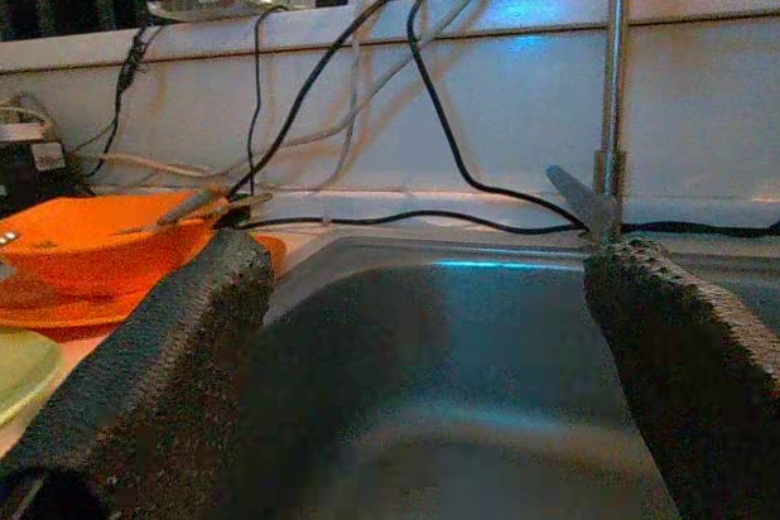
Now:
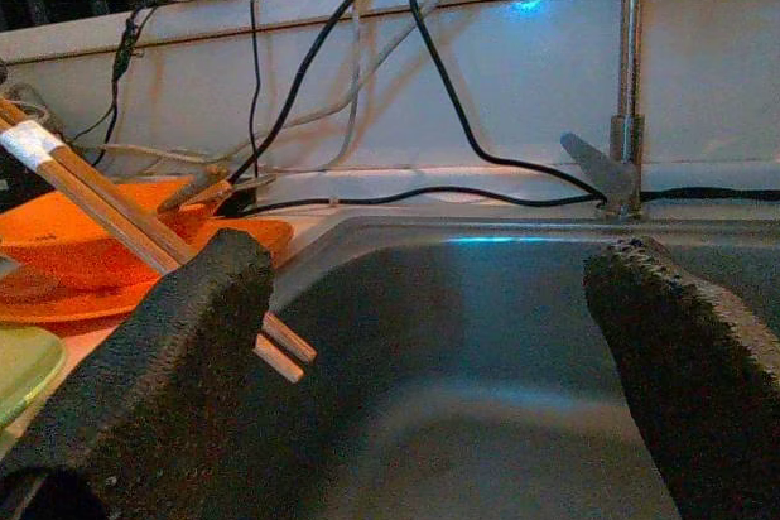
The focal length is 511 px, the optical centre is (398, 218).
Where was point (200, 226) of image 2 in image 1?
[197, 240]
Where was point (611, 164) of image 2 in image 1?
[594, 196]
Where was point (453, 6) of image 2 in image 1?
[449, 40]
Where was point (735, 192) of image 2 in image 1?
[710, 228]
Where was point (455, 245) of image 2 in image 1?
[441, 268]
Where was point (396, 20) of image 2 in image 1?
[394, 50]
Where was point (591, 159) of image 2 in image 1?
[575, 191]
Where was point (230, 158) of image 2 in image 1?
[227, 174]
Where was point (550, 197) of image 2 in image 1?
[536, 225]
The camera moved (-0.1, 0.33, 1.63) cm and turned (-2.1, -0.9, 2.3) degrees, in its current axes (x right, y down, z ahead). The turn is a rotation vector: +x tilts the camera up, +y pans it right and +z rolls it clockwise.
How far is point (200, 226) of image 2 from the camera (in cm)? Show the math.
Same point in image 1: (197, 240)
Lens distortion: small
Corrected for the turn = (197, 240) rotated by (2.1, 0.9, -2.3) degrees = (207, 229)
Parallax in x = 207 − 200 = 7 px, too small to triangulate
Depth by eye ≈ 38.6 cm
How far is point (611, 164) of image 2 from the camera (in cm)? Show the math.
Same point in image 1: (594, 196)
Lens distortion: small
Corrected for the turn = (594, 196) rotated by (2.1, 0.9, -2.3) degrees = (602, 169)
Parallax in x = 602 − 611 = -9 px, too small to triangulate
Depth by eye ≈ 39.7 cm
